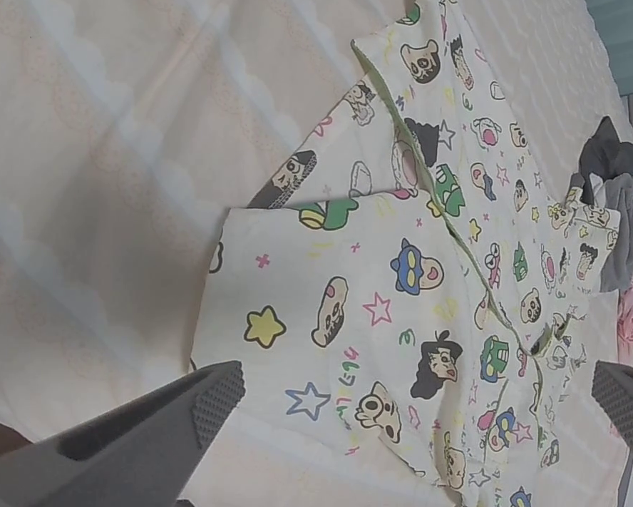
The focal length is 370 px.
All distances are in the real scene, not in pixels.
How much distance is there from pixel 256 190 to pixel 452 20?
28.6 centimetres

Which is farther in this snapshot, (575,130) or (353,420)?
(575,130)

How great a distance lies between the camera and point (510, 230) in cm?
38.7

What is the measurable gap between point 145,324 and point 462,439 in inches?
11.21

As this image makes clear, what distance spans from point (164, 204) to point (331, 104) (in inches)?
5.31

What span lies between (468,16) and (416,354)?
39.3 cm

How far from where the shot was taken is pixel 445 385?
1.012 ft

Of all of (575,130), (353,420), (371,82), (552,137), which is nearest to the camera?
(353,420)

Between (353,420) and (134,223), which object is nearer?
(134,223)

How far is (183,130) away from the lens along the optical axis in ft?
0.634

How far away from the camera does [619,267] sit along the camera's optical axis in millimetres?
567

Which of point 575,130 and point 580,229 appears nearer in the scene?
point 580,229

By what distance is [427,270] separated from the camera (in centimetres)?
29.9

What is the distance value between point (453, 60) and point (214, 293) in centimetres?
31.7

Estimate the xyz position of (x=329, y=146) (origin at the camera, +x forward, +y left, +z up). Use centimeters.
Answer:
(24.7, -0.7, 7.2)

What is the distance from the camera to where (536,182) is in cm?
44.1

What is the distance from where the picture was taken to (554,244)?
466 millimetres

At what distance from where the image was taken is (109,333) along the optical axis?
17.6 cm

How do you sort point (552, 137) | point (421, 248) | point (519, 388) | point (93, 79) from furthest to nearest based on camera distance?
point (552, 137) > point (519, 388) > point (421, 248) > point (93, 79)

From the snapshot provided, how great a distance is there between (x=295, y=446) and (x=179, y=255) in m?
0.138

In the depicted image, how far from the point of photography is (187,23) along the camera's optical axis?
188mm

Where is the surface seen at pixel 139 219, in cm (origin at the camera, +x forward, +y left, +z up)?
(18.3, 8.9, 1.4)

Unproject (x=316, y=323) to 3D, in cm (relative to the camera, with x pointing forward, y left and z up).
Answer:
(22.6, 0.0, -4.2)
